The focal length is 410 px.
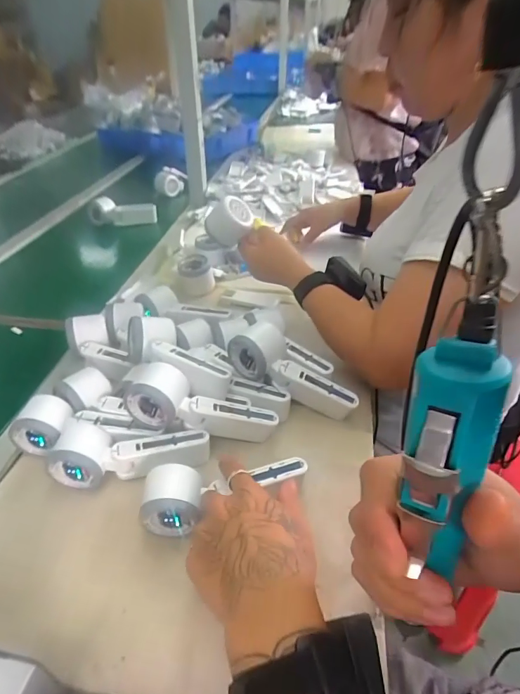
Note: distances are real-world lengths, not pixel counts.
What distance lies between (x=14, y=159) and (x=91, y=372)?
1323 mm

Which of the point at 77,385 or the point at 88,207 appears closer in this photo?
the point at 77,385

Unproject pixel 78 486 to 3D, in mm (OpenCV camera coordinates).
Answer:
(-194, 150, 415)

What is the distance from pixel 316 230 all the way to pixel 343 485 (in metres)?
0.610

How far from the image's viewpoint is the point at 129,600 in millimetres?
331

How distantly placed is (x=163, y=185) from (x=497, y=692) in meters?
1.199

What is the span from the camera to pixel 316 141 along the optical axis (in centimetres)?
188.3

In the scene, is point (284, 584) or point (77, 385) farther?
point (77, 385)

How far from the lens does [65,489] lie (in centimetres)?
41.4

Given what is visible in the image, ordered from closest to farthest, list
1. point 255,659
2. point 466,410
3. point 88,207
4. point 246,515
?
point 466,410 < point 255,659 < point 246,515 < point 88,207

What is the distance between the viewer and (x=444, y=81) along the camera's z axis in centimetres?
52.2

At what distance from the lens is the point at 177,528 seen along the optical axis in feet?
1.221

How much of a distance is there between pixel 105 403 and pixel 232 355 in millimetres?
159

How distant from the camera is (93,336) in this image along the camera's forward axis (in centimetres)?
56.7

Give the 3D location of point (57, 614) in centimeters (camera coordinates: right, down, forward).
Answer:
(-17.4, 23.1, 32.2)

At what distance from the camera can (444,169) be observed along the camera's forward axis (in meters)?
0.457

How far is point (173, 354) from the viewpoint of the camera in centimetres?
47.2

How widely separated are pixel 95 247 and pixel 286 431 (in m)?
0.815

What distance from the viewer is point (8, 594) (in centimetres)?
33.3

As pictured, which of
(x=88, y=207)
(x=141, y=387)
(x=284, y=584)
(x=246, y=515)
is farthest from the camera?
(x=88, y=207)

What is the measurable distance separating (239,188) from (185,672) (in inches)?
40.14

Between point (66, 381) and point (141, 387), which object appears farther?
point (66, 381)

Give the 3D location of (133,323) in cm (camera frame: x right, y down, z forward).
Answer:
(-15.9, -2.6, 51.5)
